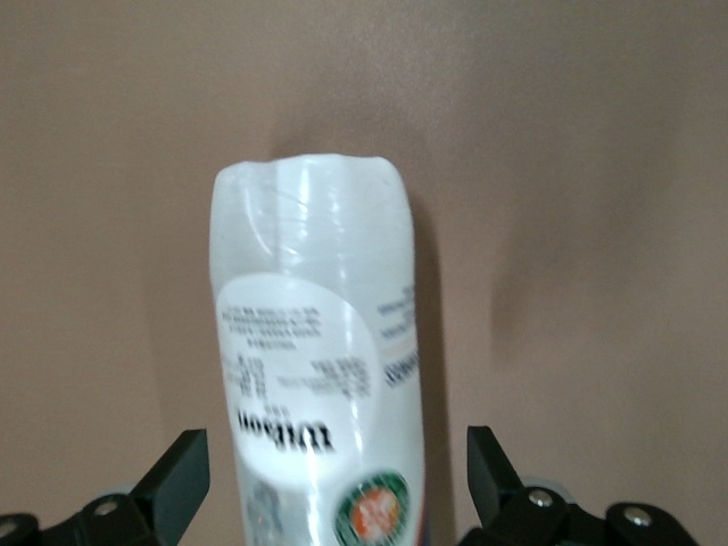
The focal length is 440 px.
Pixel <663, 187> or pixel <516, 488>: which one is farther away from the camera?
a: pixel <663, 187> b: pixel <516, 488>
Answer: a: pixel <663, 187>
Pixel <644, 281> or pixel <322, 251>: which one is farther away from the camera?
a: pixel <644, 281> b: pixel <322, 251>
Answer: a: pixel <644, 281>
Pixel <370, 183> or pixel <79, 366>: which one is farther away from the camera?
a: pixel <79, 366> b: pixel <370, 183>
Answer: a: pixel <79, 366>
Depth reading at pixel <712, 250>?
a: 6.7 inches b: 20.3 inches c: 9.7 inches d: 14.0 inches
Answer: a: 6.7 inches
Distance between pixel <712, 250> and pixel <370, 183> please
a: 3.4 inches b: 8.6 inches c: 13.6 inches d: 5.4 inches
Answer: d: 5.4 inches
